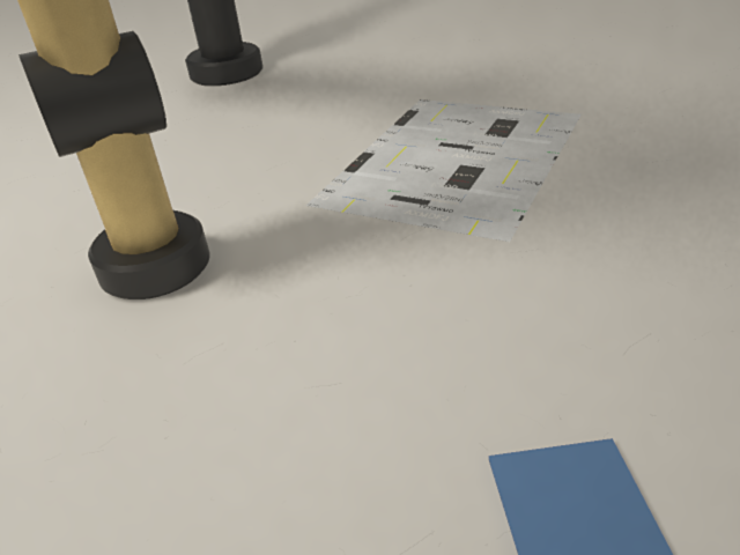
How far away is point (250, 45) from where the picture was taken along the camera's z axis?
1012 millimetres

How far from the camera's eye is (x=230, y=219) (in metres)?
0.638

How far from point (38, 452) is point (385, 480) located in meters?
0.226

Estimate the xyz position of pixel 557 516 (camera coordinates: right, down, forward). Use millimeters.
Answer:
(100, 127, 341)

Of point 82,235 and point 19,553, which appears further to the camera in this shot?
point 82,235

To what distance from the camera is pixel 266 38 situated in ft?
3.828

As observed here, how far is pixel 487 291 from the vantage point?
508 millimetres

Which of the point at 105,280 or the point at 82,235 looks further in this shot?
the point at 82,235

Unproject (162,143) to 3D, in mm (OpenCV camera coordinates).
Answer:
(-262, -168, 810)

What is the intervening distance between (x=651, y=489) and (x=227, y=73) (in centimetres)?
82.7

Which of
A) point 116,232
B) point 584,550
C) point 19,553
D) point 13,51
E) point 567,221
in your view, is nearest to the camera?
point 584,550

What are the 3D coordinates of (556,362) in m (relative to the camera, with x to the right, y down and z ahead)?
(0.127, 0.058, 0.438)

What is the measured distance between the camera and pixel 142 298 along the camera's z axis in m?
0.537

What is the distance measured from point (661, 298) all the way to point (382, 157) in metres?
0.349

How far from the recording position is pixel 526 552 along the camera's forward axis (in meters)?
0.326

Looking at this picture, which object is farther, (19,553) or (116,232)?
(116,232)

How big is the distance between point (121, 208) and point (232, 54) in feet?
1.793

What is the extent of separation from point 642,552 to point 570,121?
1.801 ft

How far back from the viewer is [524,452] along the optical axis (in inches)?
14.81

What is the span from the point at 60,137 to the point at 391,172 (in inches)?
13.30

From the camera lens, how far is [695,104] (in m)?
0.765

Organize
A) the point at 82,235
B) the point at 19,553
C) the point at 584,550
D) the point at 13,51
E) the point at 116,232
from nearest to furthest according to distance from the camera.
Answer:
the point at 584,550 < the point at 19,553 < the point at 116,232 < the point at 82,235 < the point at 13,51

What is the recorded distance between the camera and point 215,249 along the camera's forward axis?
595mm
